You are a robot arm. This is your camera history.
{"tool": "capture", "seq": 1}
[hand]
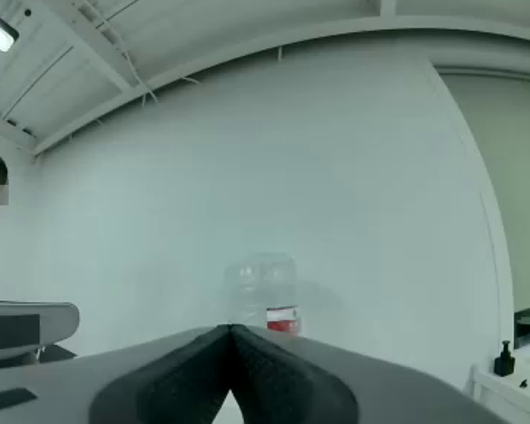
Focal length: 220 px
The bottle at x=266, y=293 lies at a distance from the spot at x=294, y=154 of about 0.74 m.
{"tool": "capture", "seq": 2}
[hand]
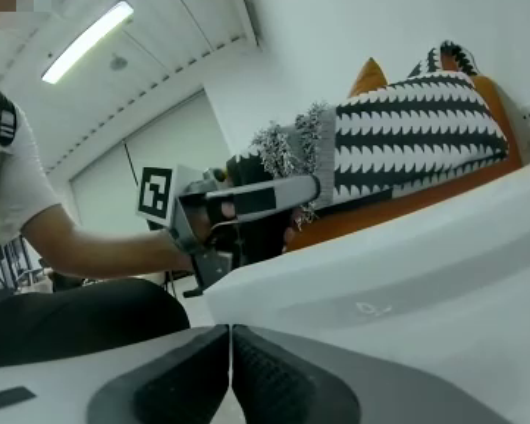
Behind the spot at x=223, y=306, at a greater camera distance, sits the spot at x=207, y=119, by 3.04 m.
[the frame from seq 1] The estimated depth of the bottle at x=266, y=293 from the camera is 0.69 m.
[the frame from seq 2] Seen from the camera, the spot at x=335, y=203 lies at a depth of 0.35 m.
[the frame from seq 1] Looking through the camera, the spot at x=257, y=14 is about 1.18 m away.
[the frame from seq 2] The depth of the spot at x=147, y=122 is 3.23 m.
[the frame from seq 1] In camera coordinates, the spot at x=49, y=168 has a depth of 1.87 m.
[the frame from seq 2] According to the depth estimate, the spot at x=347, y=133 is 0.36 m from the camera.
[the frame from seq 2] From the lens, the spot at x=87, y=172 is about 3.58 m away.
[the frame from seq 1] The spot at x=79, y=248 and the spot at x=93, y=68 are 1.51 m apart.
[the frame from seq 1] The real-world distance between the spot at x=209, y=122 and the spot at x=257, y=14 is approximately 0.81 m.
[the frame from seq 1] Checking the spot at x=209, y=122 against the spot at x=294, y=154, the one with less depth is the spot at x=294, y=154.
